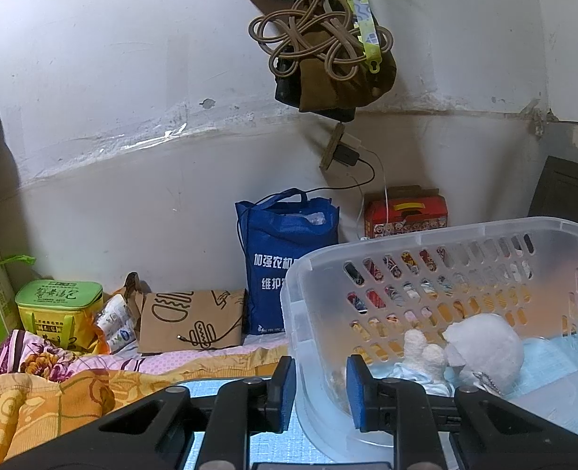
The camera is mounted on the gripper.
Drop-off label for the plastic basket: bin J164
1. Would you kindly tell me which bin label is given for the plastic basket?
The label given for the plastic basket is bin J164.
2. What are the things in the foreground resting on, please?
They are resting on a surface covered with colourful cloths, next to a pale wall.
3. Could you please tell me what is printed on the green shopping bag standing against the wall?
The bag is blue, with white lettering.
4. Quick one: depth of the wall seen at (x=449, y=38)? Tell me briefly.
Close to 905 millimeters.
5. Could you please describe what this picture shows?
A translucent plastic basket holding fluffy white items sits in front of black gripper fingers, with patterned cloths, a cardboard box, bags and a pale wall behind it.
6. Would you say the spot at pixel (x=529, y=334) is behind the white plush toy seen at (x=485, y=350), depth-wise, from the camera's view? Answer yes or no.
yes
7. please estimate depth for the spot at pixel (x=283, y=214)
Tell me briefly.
Estimated at 902 millimeters.
